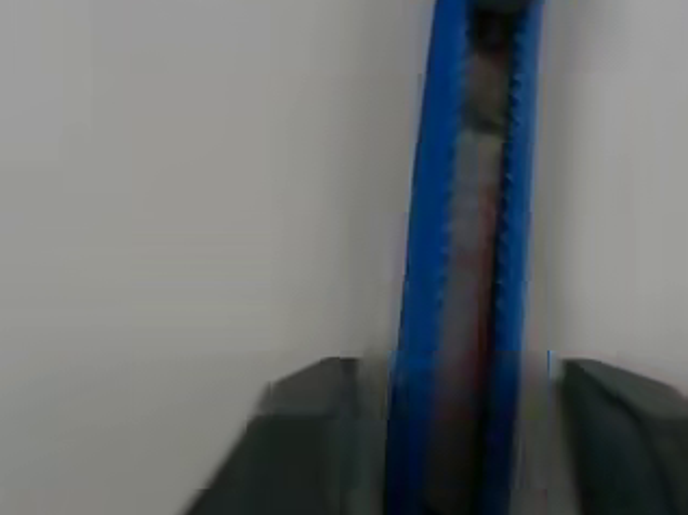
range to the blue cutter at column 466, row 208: 10.5 centimetres
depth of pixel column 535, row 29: 11.1 centimetres
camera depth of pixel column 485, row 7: 10.8 centimetres
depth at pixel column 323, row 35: 11.1 centimetres
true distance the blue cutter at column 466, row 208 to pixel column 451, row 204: 0.2 centimetres
